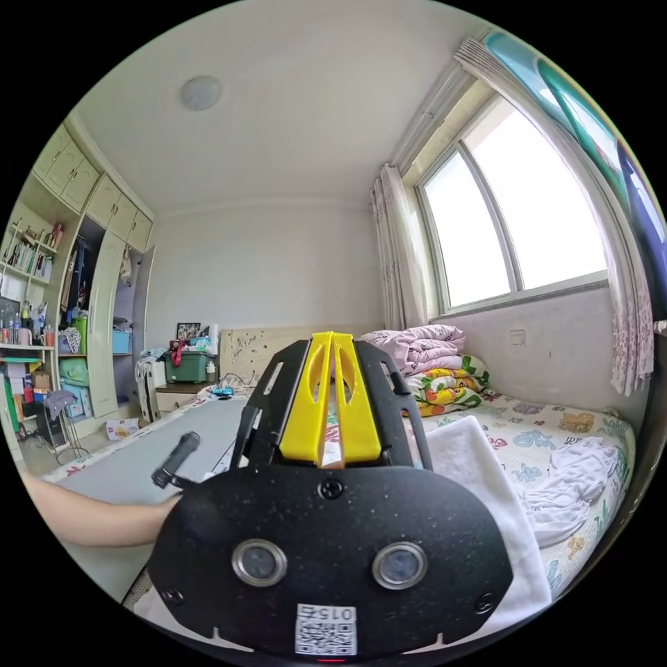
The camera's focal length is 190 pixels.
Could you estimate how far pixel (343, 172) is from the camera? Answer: 2.15m
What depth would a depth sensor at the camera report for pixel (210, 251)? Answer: 2.26m
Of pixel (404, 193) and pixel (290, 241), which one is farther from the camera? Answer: pixel (290, 241)
